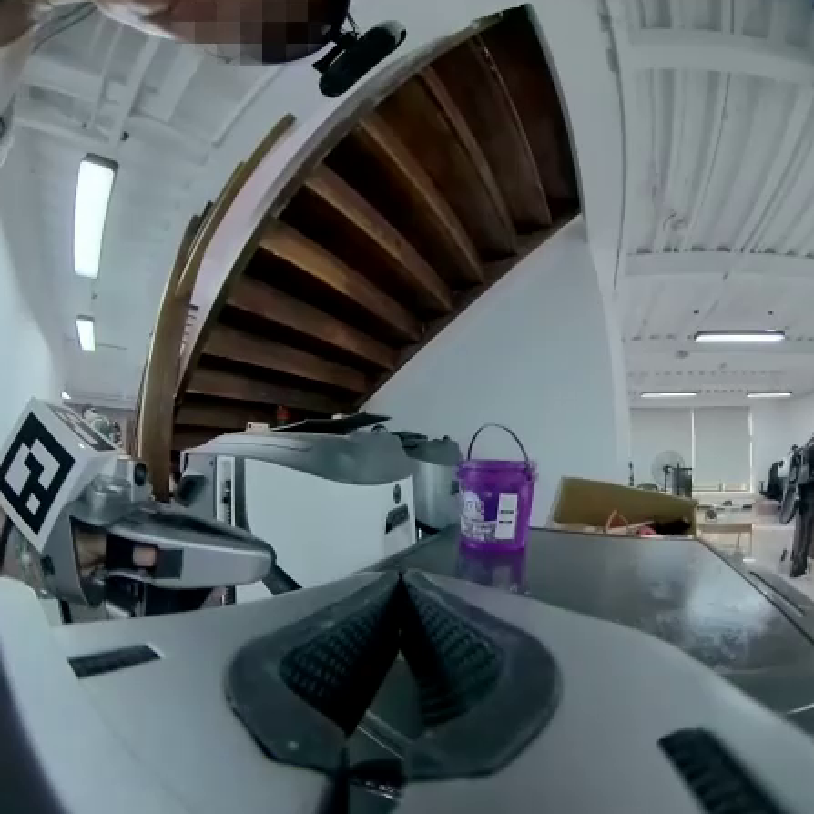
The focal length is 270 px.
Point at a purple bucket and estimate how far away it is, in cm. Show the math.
Location: (494, 487)
Edge pixels: (459, 488), (532, 488)
Span in pixels = 532 - 459 = 73 px
Real span ≈ 13.8 cm
Distance from the camera = focal length × real span / span in pixels = 270 × 13.8 / 73 = 51.0 cm
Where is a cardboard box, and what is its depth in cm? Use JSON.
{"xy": [583, 505], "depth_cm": 93.7}
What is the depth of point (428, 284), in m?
1.414
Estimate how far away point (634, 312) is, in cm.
234.6
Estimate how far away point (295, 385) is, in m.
1.724
